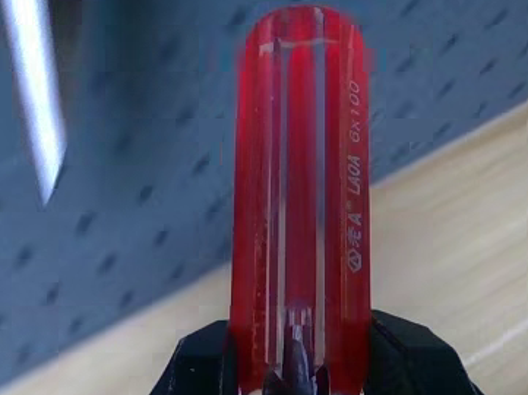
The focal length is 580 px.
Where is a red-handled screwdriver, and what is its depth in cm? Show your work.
Pixel: (299, 315)
Opposite edges: (231, 319), (369, 318)
Apparent size = sqrt((369 - 231)**2 + (319 - 318)**2) = 138 px
Actual size ~ 2.2 cm
Distance = focal length * actual size / apparent size = 580 * 2.2 / 138 = 9.2 cm
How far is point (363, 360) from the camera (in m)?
0.092
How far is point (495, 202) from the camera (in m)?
0.274
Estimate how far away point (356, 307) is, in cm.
9.2
